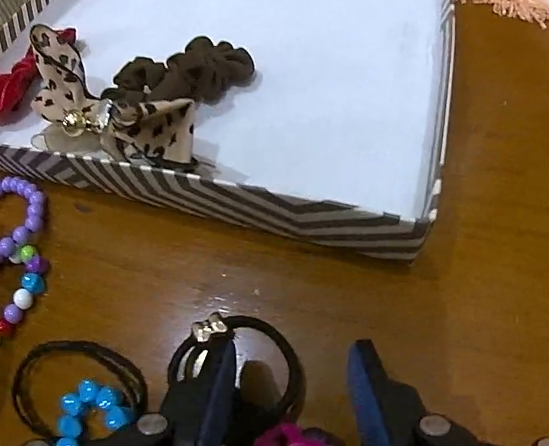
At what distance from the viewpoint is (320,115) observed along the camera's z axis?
0.19 m

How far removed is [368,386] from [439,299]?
2.58 inches

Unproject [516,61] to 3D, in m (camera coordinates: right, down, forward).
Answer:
(0.147, -0.102, 0.197)

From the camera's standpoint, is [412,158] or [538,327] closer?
[538,327]

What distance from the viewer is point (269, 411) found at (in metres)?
0.12

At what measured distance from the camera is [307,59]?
0.680ft

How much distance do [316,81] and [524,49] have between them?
145 mm

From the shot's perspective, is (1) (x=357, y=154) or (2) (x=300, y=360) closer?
(2) (x=300, y=360)

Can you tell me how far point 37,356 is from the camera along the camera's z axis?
0.481ft

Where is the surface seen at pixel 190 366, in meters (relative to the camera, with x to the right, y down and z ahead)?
(-0.031, 0.052, 0.136)

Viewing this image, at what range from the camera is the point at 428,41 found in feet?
0.67

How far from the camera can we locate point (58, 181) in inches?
7.31

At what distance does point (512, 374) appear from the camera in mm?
119

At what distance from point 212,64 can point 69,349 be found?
149mm

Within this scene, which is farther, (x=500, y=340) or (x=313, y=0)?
(x=313, y=0)

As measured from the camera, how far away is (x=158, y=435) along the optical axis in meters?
0.07

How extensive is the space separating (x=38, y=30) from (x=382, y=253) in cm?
21.2

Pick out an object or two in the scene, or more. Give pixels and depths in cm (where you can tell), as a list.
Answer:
- brown scrunchie [189, 64]: 17.8 cm
- striped box lid tray [280, 213]: 13.7 cm
- blue bead bracelet [92, 407]
- multicolour bead bracelet [8, 316]
- purple bead bracelet [1, 226]
